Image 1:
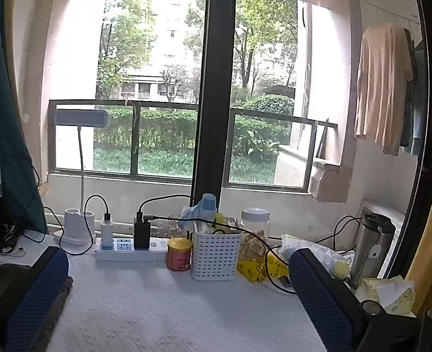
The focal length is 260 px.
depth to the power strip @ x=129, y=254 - 53.6 cm.
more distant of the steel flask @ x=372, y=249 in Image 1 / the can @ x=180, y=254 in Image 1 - The can.
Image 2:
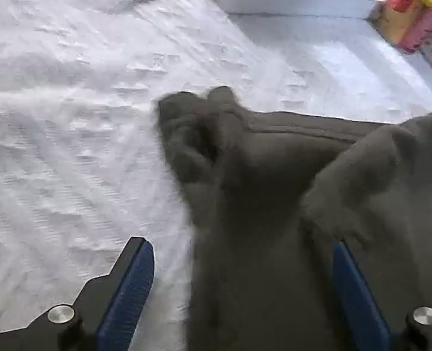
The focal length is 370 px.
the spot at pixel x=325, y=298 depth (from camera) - 12.4 cm.
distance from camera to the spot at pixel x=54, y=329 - 7.2 cm.
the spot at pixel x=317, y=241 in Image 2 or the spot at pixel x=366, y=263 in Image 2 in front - The spot at pixel x=366, y=263 in Image 2.
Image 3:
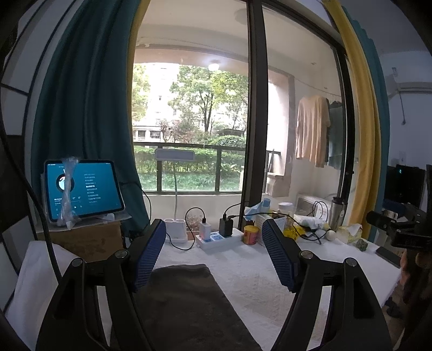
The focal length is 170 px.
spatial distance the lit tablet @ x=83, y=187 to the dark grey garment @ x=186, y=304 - 39.2 cm.
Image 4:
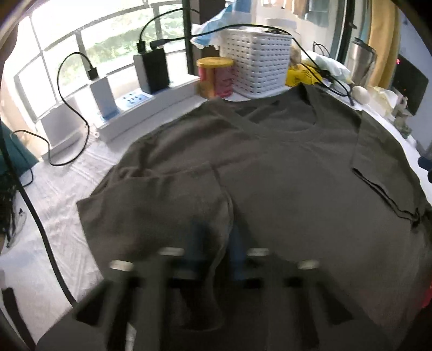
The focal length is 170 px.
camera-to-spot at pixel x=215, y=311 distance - 8.0 cm.
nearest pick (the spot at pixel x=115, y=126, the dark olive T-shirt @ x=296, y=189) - The dark olive T-shirt @ x=296, y=189.
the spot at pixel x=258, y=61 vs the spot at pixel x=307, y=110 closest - The spot at pixel x=258, y=61.
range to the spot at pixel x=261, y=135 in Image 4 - 17.6 cm.
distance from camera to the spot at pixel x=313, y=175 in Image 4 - 14.4 cm.
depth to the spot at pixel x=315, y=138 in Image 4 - 17.5 cm.
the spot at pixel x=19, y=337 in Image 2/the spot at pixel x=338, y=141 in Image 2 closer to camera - The spot at pixel x=19, y=337 in Image 2.
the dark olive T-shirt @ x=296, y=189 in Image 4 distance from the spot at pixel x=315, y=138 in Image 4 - 8.7 cm.
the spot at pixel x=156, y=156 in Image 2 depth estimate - 14.8 cm.
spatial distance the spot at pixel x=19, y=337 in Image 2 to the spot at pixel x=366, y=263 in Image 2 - 9.5 cm.
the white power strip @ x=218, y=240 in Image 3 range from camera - 55.8 cm.
